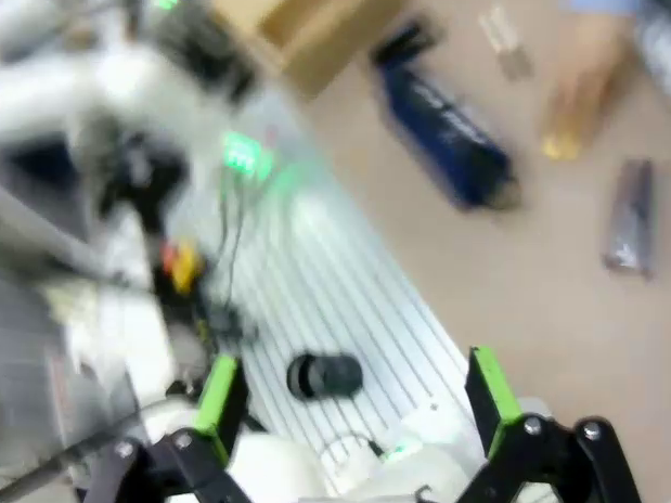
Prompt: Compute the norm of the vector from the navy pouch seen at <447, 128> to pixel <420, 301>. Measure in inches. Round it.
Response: Around 12 in, point to point.

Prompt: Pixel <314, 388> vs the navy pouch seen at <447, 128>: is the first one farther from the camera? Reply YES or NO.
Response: YES

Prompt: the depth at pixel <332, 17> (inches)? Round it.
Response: Its depth is about 22 in.

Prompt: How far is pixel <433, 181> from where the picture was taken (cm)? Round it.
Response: Looks like 48 cm.

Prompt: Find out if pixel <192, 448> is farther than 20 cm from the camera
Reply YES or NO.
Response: NO

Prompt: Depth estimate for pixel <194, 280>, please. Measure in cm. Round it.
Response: I'd say 91 cm.

